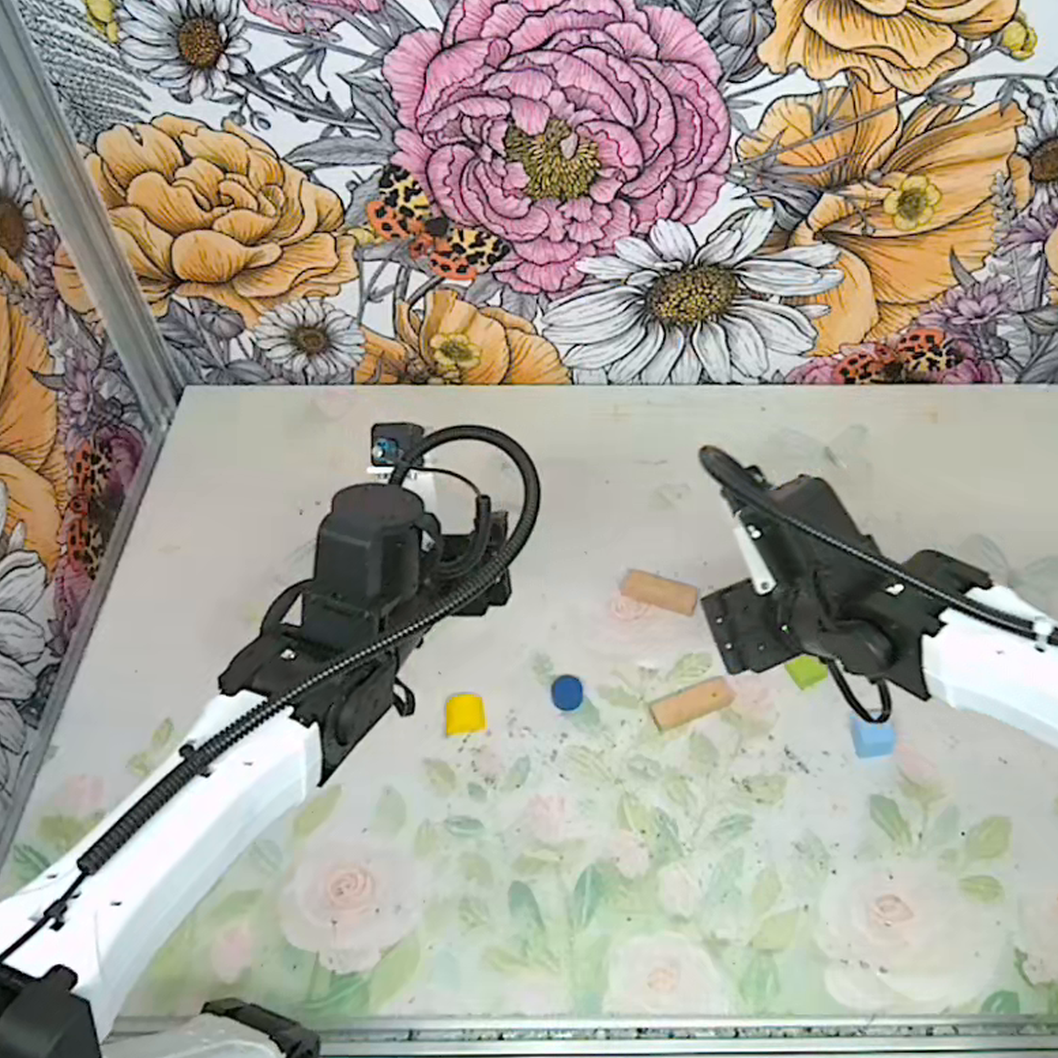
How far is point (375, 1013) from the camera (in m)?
0.806
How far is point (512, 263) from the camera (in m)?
1.123
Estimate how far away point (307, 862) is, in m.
0.876
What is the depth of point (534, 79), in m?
0.968
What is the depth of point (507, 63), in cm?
96.1
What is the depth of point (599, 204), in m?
1.075
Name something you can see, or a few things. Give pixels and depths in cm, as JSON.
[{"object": "yellow wooden block", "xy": [465, 712], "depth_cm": 95.9}]
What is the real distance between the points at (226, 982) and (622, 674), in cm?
41.7
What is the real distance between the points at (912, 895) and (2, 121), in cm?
105.2
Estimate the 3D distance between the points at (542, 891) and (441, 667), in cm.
23.6
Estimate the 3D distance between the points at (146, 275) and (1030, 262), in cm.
97.1
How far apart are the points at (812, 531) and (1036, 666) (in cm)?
16.4
